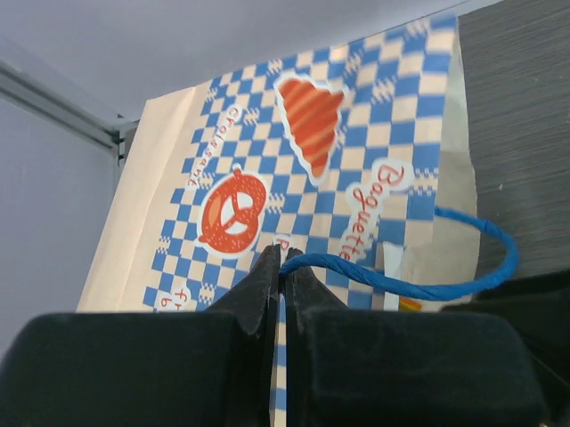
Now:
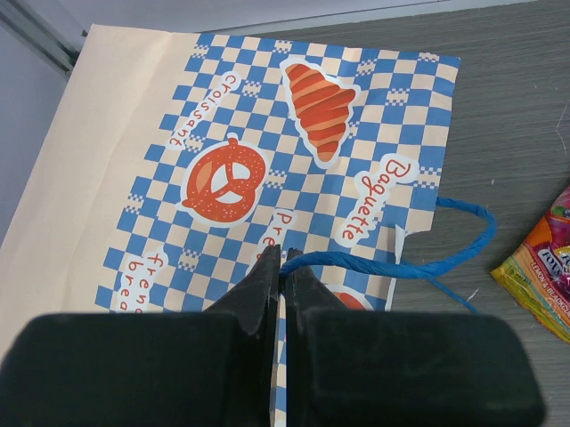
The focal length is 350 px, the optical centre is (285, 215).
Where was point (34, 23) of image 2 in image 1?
[81, 117]
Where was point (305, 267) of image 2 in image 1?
on the gripper
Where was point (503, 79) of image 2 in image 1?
[498, 79]
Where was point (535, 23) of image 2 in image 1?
[526, 15]
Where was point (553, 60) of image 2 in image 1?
[552, 48]
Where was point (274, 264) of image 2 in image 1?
on the gripper
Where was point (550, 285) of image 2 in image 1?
out of view
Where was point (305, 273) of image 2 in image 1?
on the gripper
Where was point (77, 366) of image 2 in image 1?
on the gripper
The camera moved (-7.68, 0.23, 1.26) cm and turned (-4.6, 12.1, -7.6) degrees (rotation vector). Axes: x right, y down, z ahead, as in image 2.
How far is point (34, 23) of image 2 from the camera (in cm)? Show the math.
In image 1: (81, 117)
Lens distortion: small
Corrected for the turn = (81, 117) rotated by (4.6, -12.1, 7.6) degrees = (-22, 29)
Shift in x = -22 − 34 = -56 px
Pixels from centre = -22 − 285 = -307 px
Depth = (focal length × move right − pixels from centre × move ahead) / shift = (350 × (-7.68) − (-307) × 1.26) / (-56) = (-2688 − (-386.82)) / (-56) = -2301.18 / (-56) = 41.1 cm
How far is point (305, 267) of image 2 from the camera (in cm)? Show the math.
In image 1: it moves with the camera, so can't triangulate
Depth by eye ≈ 11.7 cm
